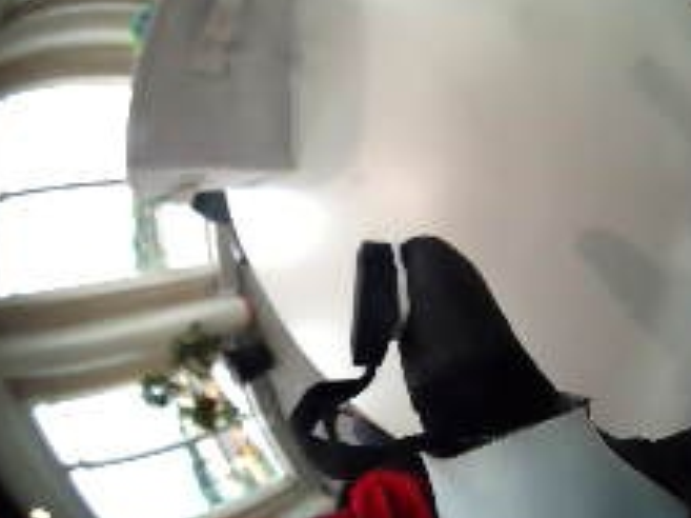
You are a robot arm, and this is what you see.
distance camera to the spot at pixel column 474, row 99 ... 12.1 centimeters.
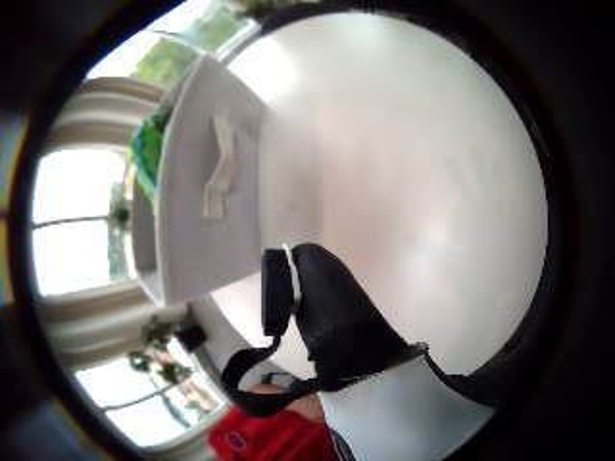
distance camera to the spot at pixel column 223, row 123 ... 18.8 centimeters.
